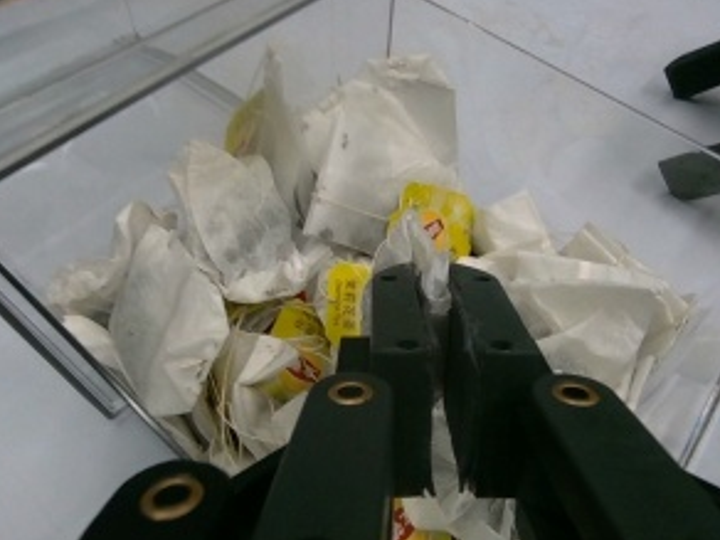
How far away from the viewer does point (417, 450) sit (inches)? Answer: Somewhere near 3.1 in.
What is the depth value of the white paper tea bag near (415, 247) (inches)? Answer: Somewhere near 4.8 in.
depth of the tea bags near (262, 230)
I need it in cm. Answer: Roughly 16.3 cm.
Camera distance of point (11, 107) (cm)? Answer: 27.9 cm.
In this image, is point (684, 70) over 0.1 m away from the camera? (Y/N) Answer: Y
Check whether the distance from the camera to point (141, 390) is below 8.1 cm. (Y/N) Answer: N
